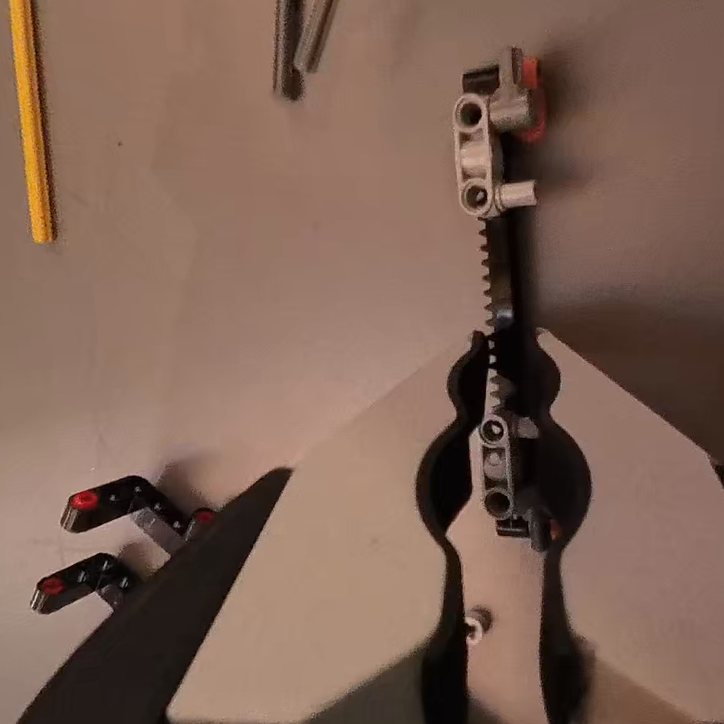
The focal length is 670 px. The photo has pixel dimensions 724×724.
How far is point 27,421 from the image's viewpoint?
24.0cm

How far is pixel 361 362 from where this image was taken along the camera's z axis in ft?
0.572

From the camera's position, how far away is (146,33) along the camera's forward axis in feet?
0.649

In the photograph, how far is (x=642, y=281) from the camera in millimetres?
136

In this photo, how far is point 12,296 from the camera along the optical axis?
0.236m

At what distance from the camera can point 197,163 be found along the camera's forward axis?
19.4 centimetres

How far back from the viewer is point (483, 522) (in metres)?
0.161

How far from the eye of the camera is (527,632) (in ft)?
0.514

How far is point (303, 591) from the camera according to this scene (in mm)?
78
